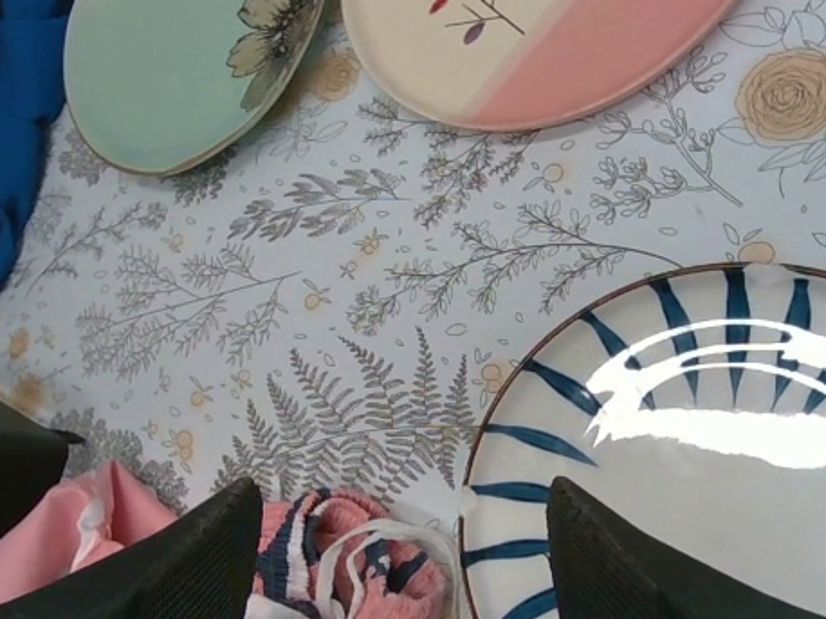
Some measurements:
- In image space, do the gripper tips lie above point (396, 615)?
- Yes.
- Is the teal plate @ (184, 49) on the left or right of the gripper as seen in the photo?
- Relative to my fingers, the teal plate @ (184, 49) is on my left.
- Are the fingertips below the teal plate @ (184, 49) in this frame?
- Yes.
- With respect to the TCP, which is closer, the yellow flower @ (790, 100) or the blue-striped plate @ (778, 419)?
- Of the two candidates, the yellow flower @ (790, 100) and the blue-striped plate @ (778, 419), the one nearest the TCP is the blue-striped plate.
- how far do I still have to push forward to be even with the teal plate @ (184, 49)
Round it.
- Measured along the approach axis, the fingertips are short of the teal plate @ (184, 49) by 14 in.
